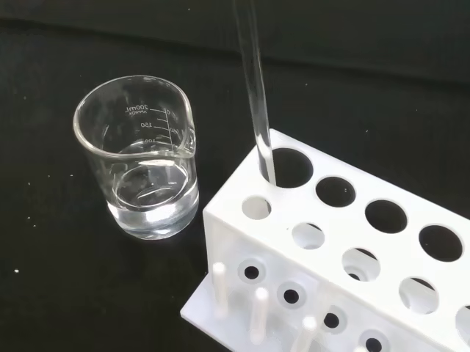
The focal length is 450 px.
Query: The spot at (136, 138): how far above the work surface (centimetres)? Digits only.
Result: 4.9
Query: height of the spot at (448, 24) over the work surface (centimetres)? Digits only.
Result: 0.0
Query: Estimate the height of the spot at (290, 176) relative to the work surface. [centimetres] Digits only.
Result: 8.0
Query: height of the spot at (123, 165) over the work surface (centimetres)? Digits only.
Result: 8.4
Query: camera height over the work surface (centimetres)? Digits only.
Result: 28.8
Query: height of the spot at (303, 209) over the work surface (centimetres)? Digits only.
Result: 8.8
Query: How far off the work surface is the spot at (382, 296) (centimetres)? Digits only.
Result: 8.8
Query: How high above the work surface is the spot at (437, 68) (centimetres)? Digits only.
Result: 0.0
